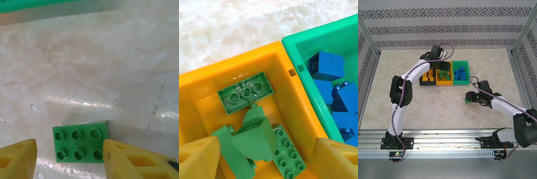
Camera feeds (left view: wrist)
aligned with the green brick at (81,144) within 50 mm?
Yep.
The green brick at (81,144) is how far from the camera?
122 mm.
